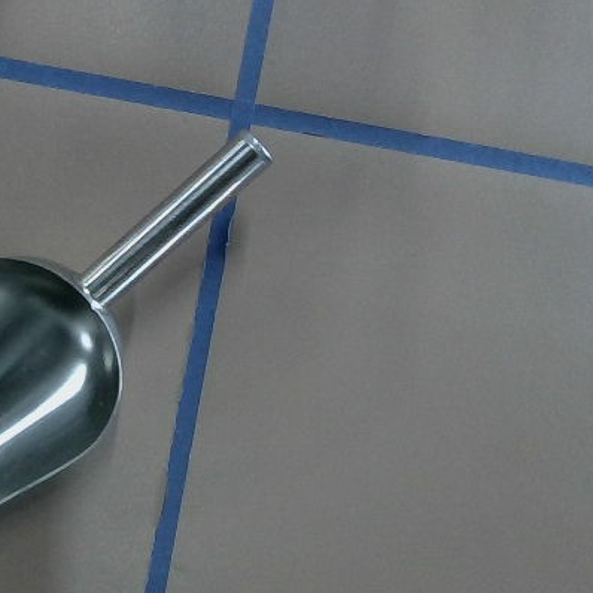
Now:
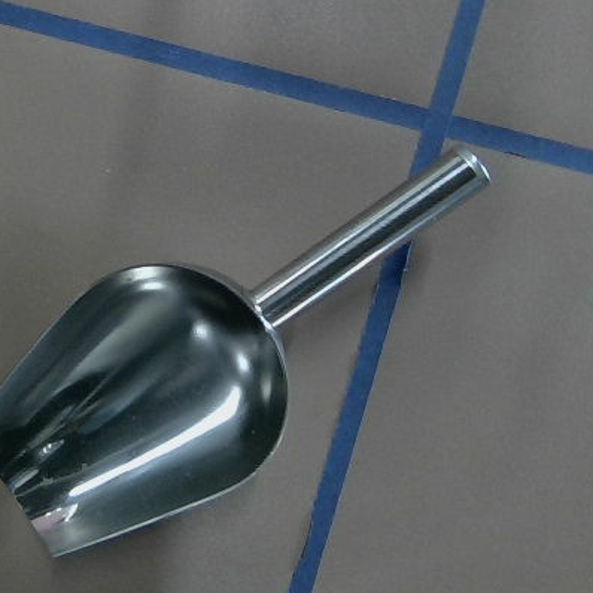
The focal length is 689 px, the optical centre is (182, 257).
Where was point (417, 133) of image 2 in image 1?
[226, 122]
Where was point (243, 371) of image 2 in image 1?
[87, 348]
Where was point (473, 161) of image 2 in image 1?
[254, 143]
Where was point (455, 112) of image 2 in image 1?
[257, 101]
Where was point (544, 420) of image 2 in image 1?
[359, 364]
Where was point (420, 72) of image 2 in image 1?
[224, 67]
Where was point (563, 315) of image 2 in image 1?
[366, 271]
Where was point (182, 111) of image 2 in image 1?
[14, 117]
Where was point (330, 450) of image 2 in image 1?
[178, 413]
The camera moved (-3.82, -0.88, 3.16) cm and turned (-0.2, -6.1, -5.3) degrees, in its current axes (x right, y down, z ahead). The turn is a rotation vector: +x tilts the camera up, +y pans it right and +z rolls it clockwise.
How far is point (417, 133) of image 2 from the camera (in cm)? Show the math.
In image 1: (226, 122)
Lens distortion: small
Corrected for the turn = (226, 122) rotated by (0.2, 6.1, 5.3) degrees = (313, 126)
Disparity in x = 313 - 417 = -104 px
Pixels from centre = 313 - 182 = 131 px
Depth = (focal length * move right - pixels from centre * move ahead) / disparity = (689 * (-3.82) - 131 * 3.16) / (-104) = (-2631.98 - 413.96) / (-104) = -3045.94 / (-104) = 29.3 cm
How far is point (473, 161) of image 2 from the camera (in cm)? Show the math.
In image 1: (254, 143)
Lens distortion: small
Corrected for the turn = (254, 143) rotated by (0.2, 6.1, 5.3) degrees = (340, 149)
Disparity in x = 340 - 473 = -133 px
Pixels from centre = 340 - 182 = 158 px
Depth = (focal length * move right - pixels from centre * move ahead) / disparity = (689 * (-3.82) - 158 * 3.16) / (-133) = (-2631.98 - 499.28) / (-133) = -3131.26 / (-133) = 23.5 cm
